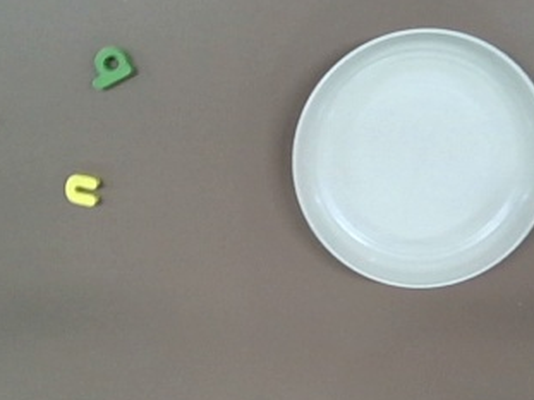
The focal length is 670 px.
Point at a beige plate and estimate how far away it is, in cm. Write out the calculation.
Pixel: (424, 158)
Opposite edges: (424, 30), (424, 287)
Span in pixels = 287 - 30 = 257 px
True span ≈ 19.6 cm
Distance = focal length * true span / span in pixels = 670 * 19.6 / 257 = 51.1 cm
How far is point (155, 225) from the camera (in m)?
0.54
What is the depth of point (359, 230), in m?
0.53
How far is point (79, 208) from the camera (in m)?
0.54
